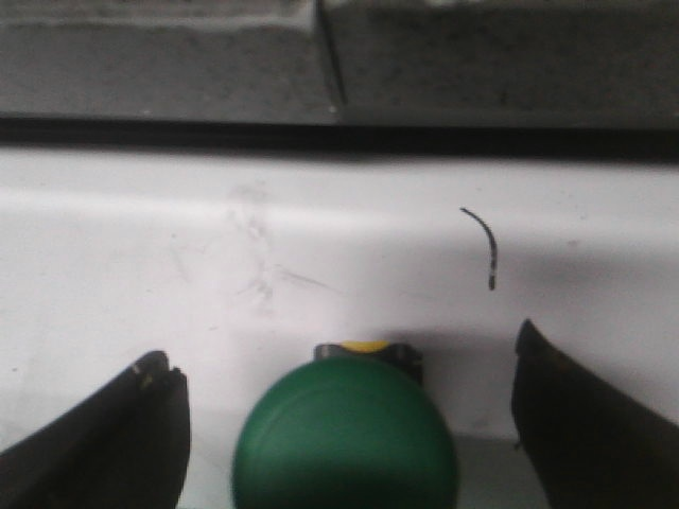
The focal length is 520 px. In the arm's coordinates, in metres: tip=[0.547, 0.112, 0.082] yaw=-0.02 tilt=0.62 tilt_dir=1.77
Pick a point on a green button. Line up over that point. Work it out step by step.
Green button: pixel (347, 435)
Going straight down, the gripper lands at: (349, 385)
Offset right in the picture ≈ 0.004 m
Offset up in the picture ≈ -0.007 m
Picture right, in the arm's axes = (cos(yaw), sin(yaw)) = (cos(-0.02), sin(-0.02)) = (1.000, -0.020)
Picture up, in the arm's axes = (-sin(yaw), cos(yaw)) = (0.020, 1.000)
Move = offset right × picture right + offset up × picture up = 0.004 × (1.000, -0.020) + (-0.007) × (0.020, 1.000) = (0.004, -0.007) m
Target = tip + move = (0.547, 0.112) + (0.004, -0.007) = (0.551, 0.105) m
Length of the move = √(0.004² + (-0.007)²) = 0.008 m
Lined up before moving (within 0.02 m)? 0.008 < 0.02, so yes
